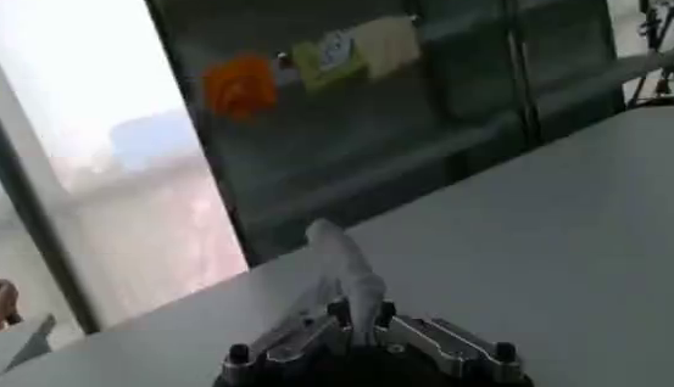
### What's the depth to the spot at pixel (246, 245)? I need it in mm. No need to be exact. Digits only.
1044

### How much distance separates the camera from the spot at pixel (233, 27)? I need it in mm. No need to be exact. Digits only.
1417

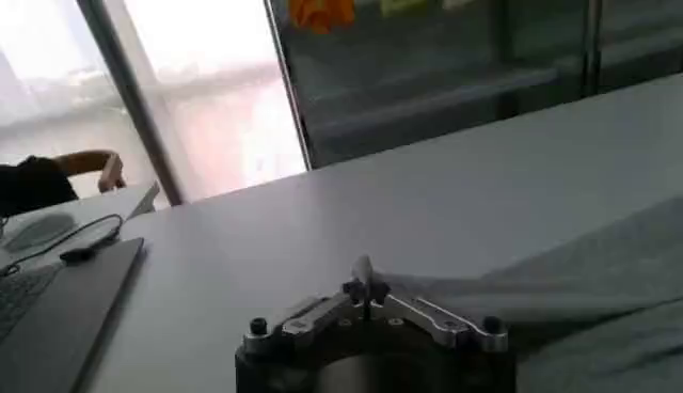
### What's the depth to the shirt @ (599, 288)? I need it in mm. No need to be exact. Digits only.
269

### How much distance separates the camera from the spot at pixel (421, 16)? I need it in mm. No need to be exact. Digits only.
1412

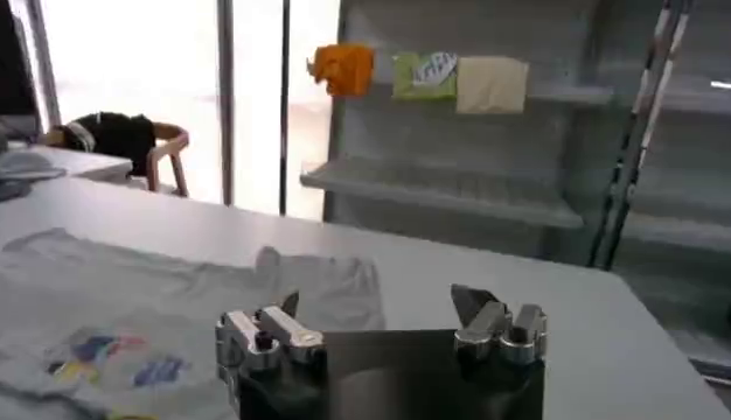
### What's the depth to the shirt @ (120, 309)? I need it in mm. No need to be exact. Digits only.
441

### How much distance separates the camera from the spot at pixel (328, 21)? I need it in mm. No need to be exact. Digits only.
1727

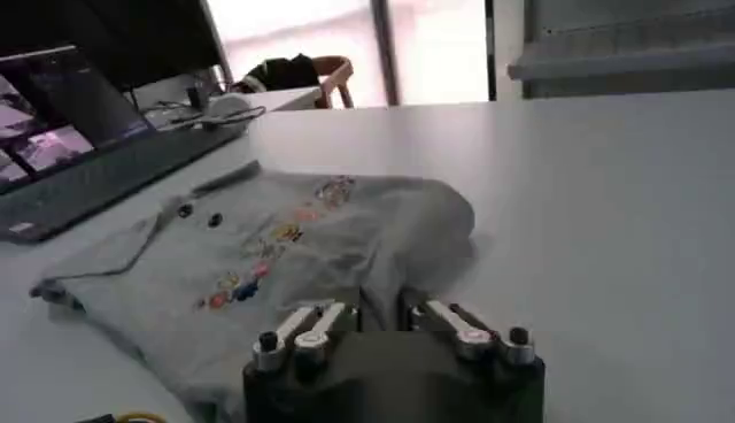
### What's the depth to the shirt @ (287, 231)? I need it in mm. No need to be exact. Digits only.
272

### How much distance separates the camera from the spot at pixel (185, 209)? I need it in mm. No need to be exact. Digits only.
346

